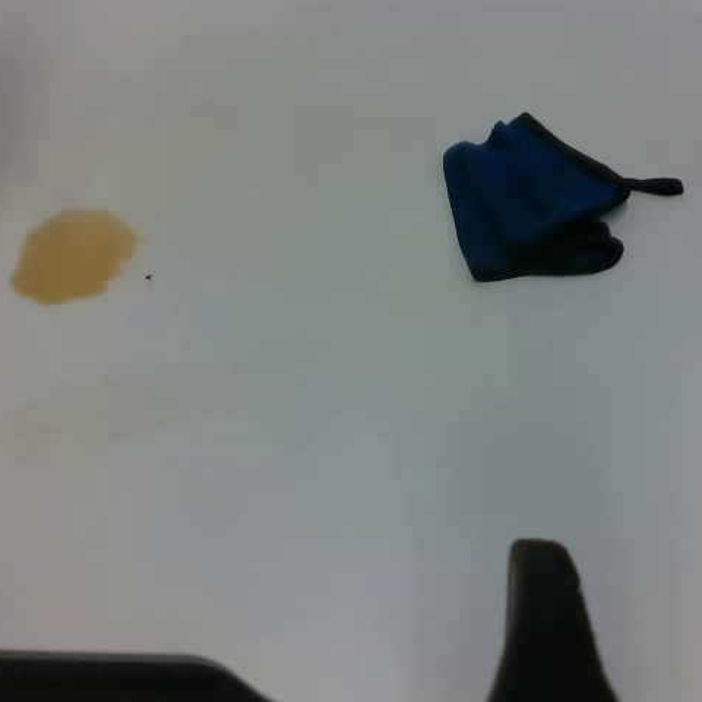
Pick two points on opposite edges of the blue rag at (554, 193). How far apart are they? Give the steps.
True size ≈ 16.1 cm
Endpoints: (450, 201), (682, 184)
Size in the image = √((682 − 450)² + (201 − 184)²) = 233 px
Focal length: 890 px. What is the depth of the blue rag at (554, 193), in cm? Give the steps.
Distance = focal length × true size ÷ size in the image = 890 × 16.1 ÷ 233 = 61.5 cm
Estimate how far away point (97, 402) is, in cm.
54.6
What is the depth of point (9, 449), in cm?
53.1
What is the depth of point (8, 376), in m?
0.559
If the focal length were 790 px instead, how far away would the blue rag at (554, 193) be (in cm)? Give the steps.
Distance = focal length × true size ÷ size in the image = 790 × 16.1 ÷ 233 = 54.6 cm
